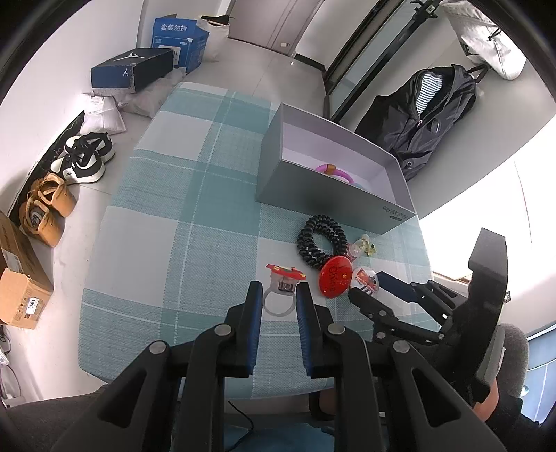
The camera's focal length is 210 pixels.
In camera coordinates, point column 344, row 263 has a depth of 198 millimetres.
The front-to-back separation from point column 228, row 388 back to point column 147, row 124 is 541 millimetres.
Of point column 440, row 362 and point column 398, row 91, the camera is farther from point column 398, row 91.
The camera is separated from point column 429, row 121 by 373 millimetres.
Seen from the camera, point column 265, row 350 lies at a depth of 156 millimetres.
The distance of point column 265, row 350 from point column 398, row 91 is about 601 millimetres.
